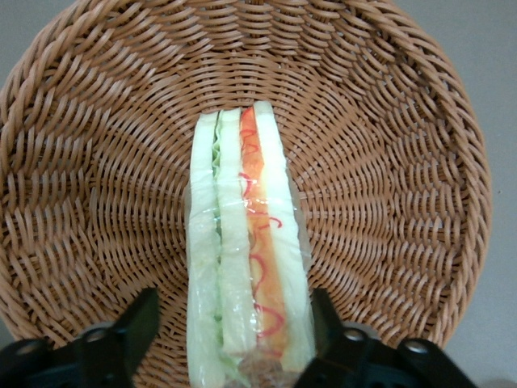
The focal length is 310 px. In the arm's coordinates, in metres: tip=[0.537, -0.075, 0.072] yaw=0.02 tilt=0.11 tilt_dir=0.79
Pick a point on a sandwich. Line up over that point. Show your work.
Sandwich: at (247, 259)
Going straight down, the gripper lands at: (237, 298)
Gap right in the image ≈ 0.005 m
Gap up in the image ≈ 0.029 m
Image right, in the arm's axes = (cos(yaw), sin(yaw)) = (cos(0.02), sin(0.02)) = (1.000, 0.020)
Image up, in the arm's axes = (-sin(yaw), cos(yaw)) = (-0.020, 1.000)
Move = gap right · image right + gap up · image up = 0.005 · (1.000, 0.020) + 0.029 · (-0.020, 1.000) = (0.004, 0.029) m
Target = tip + move = (0.537, -0.075) + (0.004, 0.029) = (0.541, -0.046) m
Distance to move = √(0.004² + 0.029²) = 0.029 m
Lined up to begin with (within 0.02 m)? 0.029 ≥ 0.02, so no
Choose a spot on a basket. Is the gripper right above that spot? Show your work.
Basket: at (388, 162)
Going straight down, the gripper lands at: (237, 298)
Gap right in the image ≈ 0.109 m
Gap up in the image ≈ 0.071 m
Image right, in the arm's axes = (cos(yaw), sin(yaw)) = (cos(0.02), sin(0.02)) = (1.000, 0.020)
Image up, in the arm's axes = (-sin(yaw), cos(yaw)) = (-0.020, 1.000)
Move = gap right · image right + gap up · image up = 0.109 · (1.000, 0.020) + 0.071 · (-0.020, 1.000) = (0.108, 0.073) m
Target = tip + move = (0.537, -0.075) + (0.108, 0.073) = (0.645, -0.002) m
Distance to move = √(0.108² + 0.073²) = 0.130 m
Lined up (within 0.02 m)? 0.130 ≥ 0.02, so no
